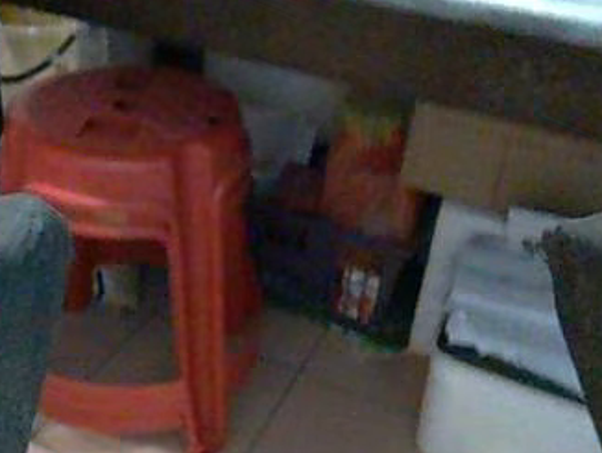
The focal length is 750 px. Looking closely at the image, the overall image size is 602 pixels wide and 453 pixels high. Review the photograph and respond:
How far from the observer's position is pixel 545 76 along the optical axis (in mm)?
530

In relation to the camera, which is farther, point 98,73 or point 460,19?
point 98,73

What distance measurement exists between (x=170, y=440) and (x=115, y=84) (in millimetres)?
501

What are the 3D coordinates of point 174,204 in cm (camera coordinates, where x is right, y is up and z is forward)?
(-14.5, 2.6, 84.8)

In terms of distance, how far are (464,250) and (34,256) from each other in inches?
39.81

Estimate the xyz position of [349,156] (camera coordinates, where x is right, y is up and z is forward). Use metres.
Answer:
(0.076, 0.112, 1.191)

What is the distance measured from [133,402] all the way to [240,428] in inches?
8.10

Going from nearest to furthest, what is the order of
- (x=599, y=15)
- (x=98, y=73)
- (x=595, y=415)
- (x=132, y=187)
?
(x=595, y=415) < (x=599, y=15) < (x=132, y=187) < (x=98, y=73)

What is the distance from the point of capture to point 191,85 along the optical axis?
96.6 centimetres

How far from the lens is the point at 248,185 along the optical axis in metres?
0.956

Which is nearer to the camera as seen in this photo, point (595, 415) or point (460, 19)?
point (595, 415)

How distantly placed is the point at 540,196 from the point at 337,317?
405 millimetres

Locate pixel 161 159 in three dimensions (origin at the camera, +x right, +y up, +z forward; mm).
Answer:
(-156, 75, 827)

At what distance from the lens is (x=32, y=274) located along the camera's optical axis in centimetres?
8.4

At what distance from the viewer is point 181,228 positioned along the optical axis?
0.864 m

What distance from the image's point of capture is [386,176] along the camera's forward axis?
45.88 inches

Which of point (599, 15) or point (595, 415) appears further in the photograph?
point (599, 15)

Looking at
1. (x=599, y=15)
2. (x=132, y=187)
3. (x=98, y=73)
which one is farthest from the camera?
(x=98, y=73)

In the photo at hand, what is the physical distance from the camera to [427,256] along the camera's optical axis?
1.207 m

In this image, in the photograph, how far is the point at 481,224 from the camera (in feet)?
3.581

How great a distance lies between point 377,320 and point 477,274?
29.5 centimetres

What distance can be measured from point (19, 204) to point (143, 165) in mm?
745

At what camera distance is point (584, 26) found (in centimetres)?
49.0
